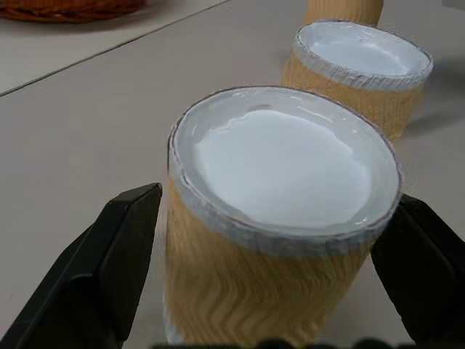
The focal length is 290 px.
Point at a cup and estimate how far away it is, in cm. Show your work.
Pixel: (285, 181)
Edges: (168, 213), (387, 221)
Apparent size = sqrt((387 - 168)^2 + (221 - 213)^2) = 219 px
Physical size: about 4.9 cm
Distance from the camera = focal length * physical size / apparent size = 290 * 4.9 / 219 = 6.5 cm
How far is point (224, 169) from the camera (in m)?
0.066
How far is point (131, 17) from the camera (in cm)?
31.6
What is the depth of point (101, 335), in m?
0.061
